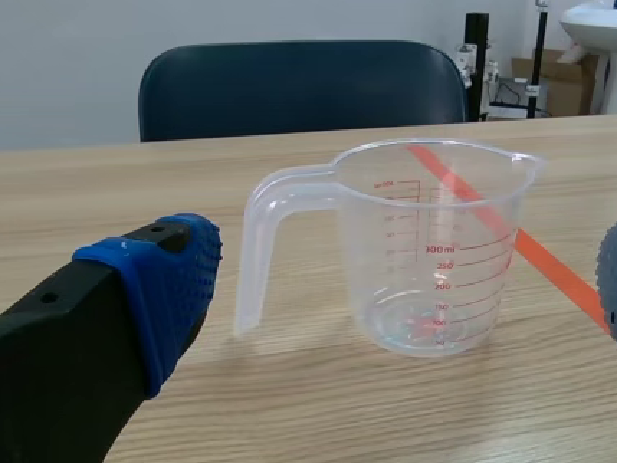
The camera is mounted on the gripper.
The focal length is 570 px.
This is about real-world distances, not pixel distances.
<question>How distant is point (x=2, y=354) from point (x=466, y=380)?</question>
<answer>About 22.5 centimetres</answer>
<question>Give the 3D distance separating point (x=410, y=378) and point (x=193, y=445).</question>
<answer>About 10.0 centimetres</answer>
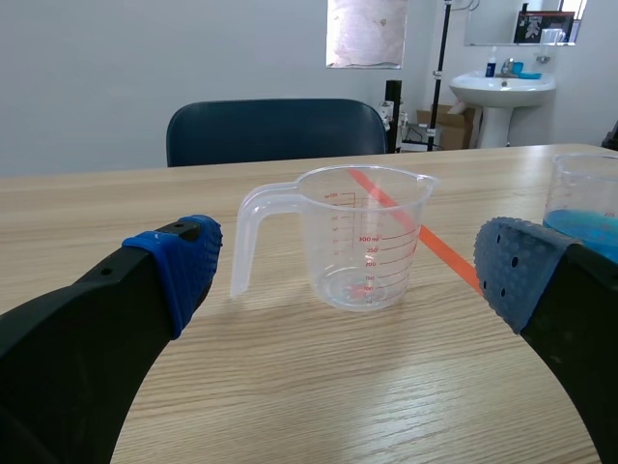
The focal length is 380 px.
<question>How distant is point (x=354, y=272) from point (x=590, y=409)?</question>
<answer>About 17.6 centimetres</answer>
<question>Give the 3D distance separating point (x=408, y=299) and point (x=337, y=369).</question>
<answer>About 9.3 centimetres</answer>
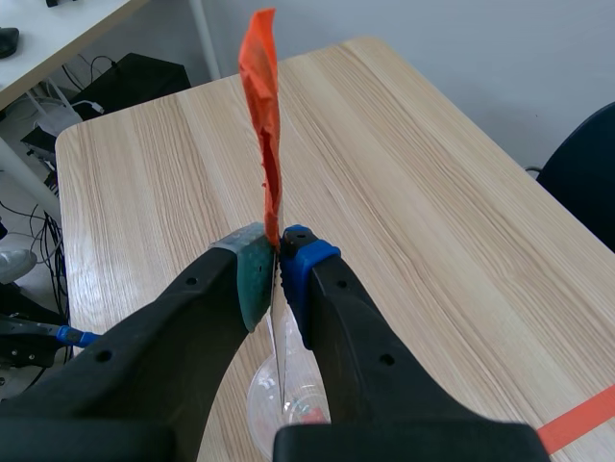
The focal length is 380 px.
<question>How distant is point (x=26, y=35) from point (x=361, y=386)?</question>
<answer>About 105.2 centimetres</answer>
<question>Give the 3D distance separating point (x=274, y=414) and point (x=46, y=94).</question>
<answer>About 186.6 centimetres</answer>
